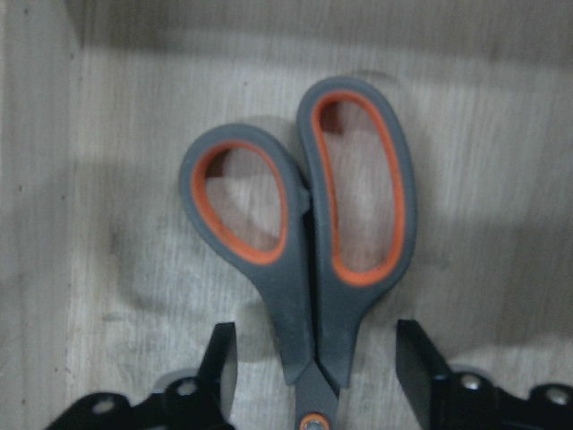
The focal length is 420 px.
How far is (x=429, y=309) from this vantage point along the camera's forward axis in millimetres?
151

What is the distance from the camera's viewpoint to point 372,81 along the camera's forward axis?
139 millimetres

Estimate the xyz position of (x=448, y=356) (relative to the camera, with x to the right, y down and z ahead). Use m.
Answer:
(0.057, 0.052, 0.154)

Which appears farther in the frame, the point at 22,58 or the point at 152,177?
the point at 152,177

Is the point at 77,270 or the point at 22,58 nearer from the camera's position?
the point at 22,58

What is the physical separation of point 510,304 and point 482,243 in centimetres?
2.5

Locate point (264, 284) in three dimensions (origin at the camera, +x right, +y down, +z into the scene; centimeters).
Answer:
(-1.0, 2.4, 14.4)

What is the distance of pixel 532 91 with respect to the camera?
0.453ft

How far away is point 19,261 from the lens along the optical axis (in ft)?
0.430

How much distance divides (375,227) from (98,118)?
0.103 m

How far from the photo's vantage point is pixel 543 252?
5.77 inches

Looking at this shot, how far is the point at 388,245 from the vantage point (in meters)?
0.148

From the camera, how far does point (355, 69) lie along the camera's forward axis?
0.139 m

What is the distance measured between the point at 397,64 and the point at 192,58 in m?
0.068

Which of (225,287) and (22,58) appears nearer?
(22,58)

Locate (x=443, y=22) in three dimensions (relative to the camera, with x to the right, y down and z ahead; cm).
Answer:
(4.8, -6.2, 13.5)

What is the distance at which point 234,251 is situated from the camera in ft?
0.472

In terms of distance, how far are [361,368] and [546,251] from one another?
0.078 m

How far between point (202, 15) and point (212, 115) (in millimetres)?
32

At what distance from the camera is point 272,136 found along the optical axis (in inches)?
5.58

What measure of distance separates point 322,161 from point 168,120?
55 mm
